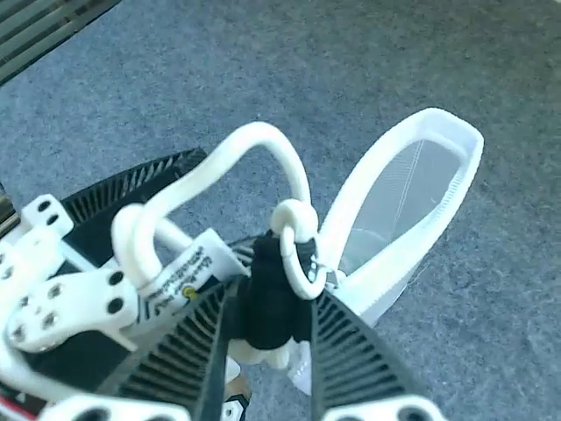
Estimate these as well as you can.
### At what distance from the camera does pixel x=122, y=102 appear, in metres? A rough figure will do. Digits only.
0.49

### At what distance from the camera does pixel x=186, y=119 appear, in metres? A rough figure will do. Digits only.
0.46

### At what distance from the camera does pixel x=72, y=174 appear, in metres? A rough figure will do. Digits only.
0.46

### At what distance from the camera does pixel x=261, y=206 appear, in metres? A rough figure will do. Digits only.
0.40

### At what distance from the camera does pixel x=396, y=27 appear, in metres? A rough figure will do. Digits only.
0.46

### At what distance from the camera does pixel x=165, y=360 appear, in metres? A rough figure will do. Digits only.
0.09

